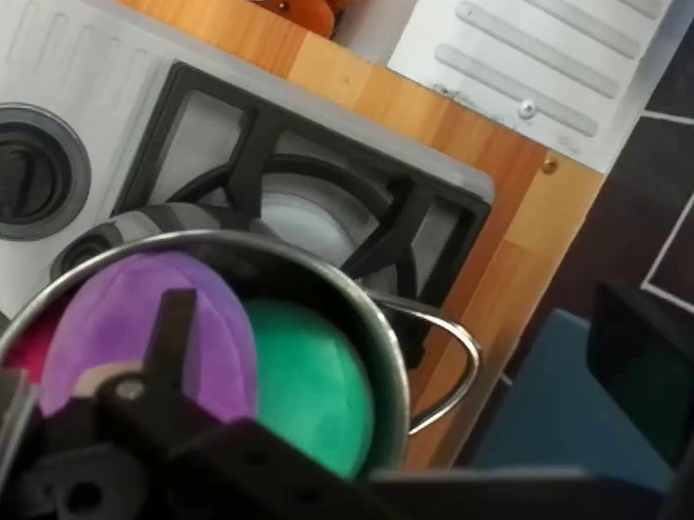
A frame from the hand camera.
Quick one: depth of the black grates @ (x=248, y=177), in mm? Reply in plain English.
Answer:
In camera coordinates, the black grates @ (x=248, y=177) has a depth of 238 mm.
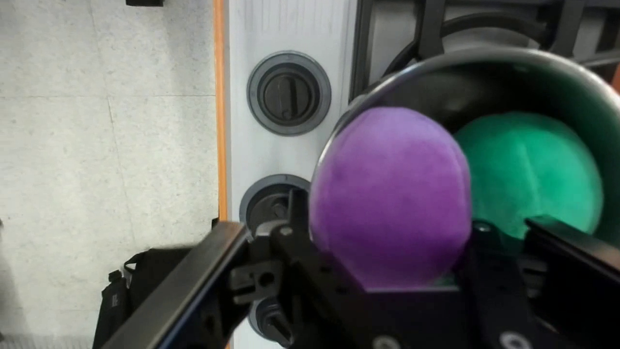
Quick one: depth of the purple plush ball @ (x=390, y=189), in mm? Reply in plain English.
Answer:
In camera coordinates, the purple plush ball @ (x=390, y=189) has a depth of 118 mm.
